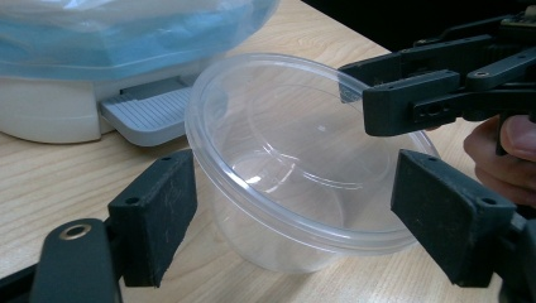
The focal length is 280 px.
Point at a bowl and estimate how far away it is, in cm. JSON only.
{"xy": [298, 169], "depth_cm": 18.2}
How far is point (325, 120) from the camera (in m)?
0.173
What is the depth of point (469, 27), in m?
0.172
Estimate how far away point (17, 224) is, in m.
0.120
